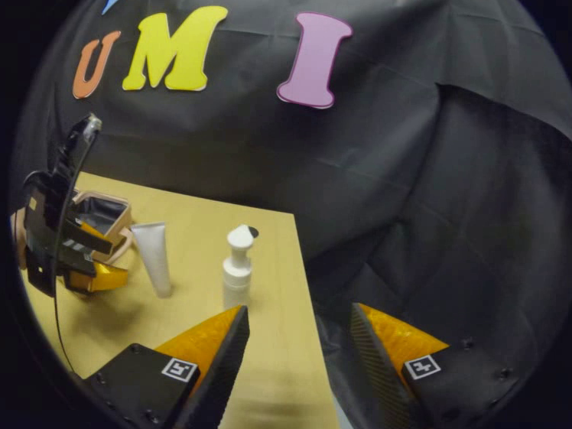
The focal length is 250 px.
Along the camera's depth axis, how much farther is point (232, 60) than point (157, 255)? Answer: 0.23 m
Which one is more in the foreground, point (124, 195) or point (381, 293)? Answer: Point (124, 195)
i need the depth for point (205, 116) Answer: 0.68 m
